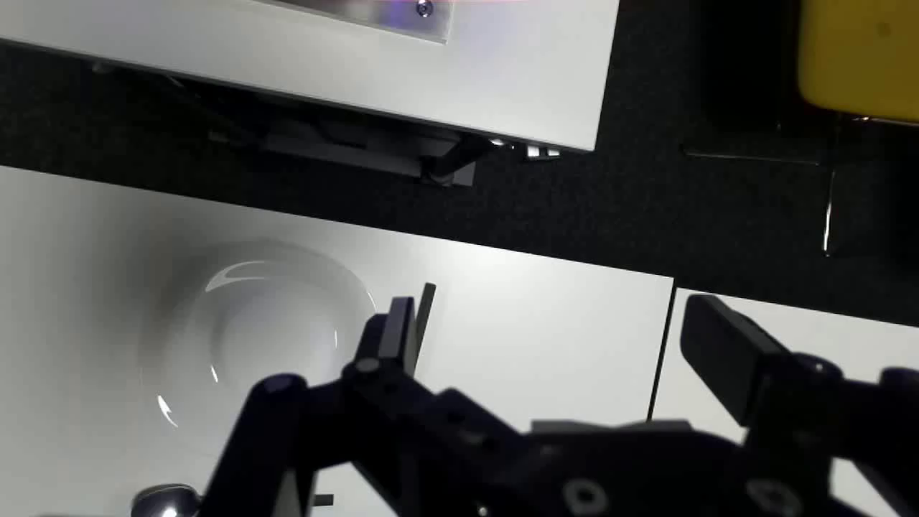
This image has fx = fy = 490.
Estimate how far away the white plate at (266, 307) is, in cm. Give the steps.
True size ≈ 23.4 cm
Edge pixels: (143, 396), (344, 267)
Size in pixels = √((344 - 143)² + (396 - 267)²) = 239 px
Depth = focal length · true size / size in pixels = 490 · 23.4 / 239 = 48.0 cm
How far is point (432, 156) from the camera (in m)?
1.216
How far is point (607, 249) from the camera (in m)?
1.389
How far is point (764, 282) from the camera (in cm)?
146.6
